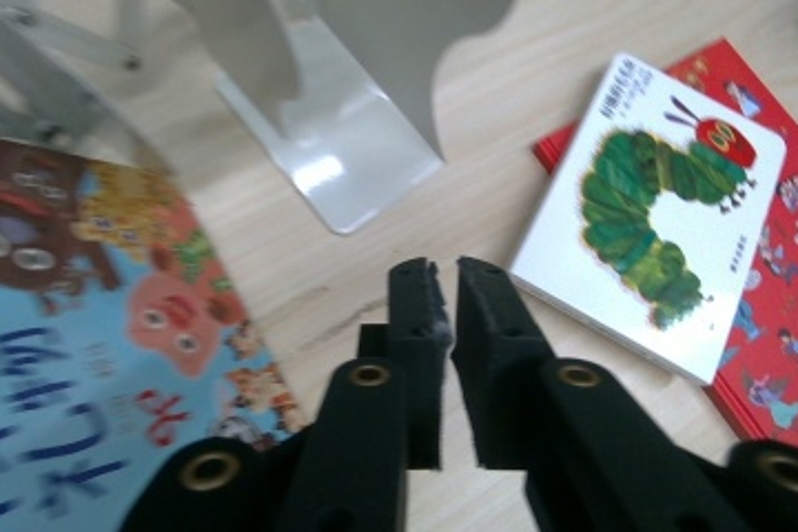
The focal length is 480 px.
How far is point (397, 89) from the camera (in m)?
0.301
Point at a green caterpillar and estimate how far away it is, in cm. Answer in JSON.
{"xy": [641, 169], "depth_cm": 29.9}
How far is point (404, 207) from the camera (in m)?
0.300
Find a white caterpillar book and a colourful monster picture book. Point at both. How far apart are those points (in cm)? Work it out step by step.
White caterpillar book: pixel (635, 256), depth ≈ 28.3 cm
Colourful monster picture book: pixel (103, 360), depth ≈ 18.0 cm
Difference in the image plane ≈ 25.4 cm
Depth difference = 28.3 − 18.0 = 10.3 cm
Total distance = √(difference in the image plane² + depth difference²) = √(25.4² + 10.3²) = 27.4 cm
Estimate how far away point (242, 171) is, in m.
0.296
